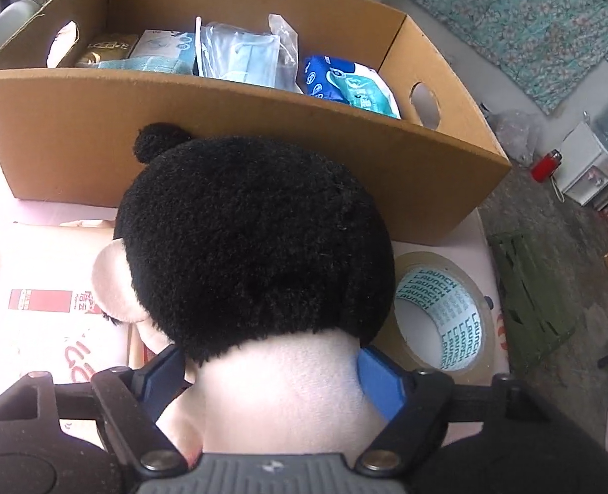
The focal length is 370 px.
Okay, how far behind the plush doll at 252,244 does point 485,135 sit?
0.145 meters.

How far is the cardboard box at 235,109 from me, looking through this camera?
0.198 meters.

Locate a blue wipes pack and estimate the distance from the camera (meters).
348,84, 0.389 meters

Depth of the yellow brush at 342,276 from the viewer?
Yellow brush not found.

